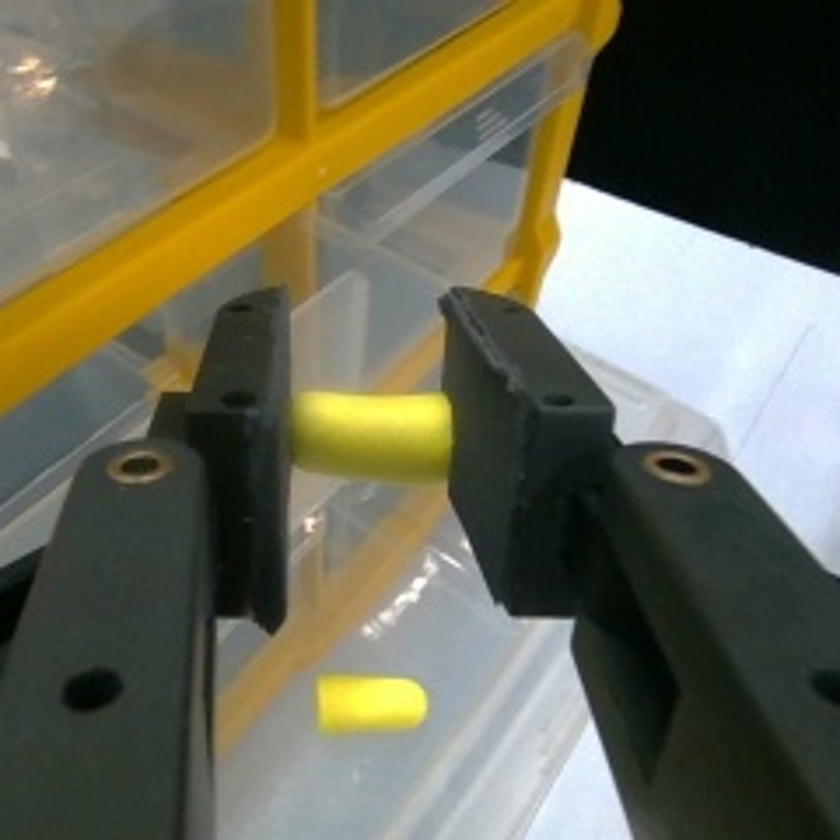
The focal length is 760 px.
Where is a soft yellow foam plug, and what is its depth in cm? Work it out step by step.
Position in the image: (379, 439)
Edge pixels: (371, 397), (371, 477)
Size in pixels = 477 − 397 = 80 px
True size ≈ 1.1 cm
Depth = focal length × true size / size in pixels = 760 × 1.1 / 80 = 10.5 cm
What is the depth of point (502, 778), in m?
0.27
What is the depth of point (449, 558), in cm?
33.6
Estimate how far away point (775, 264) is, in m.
0.49
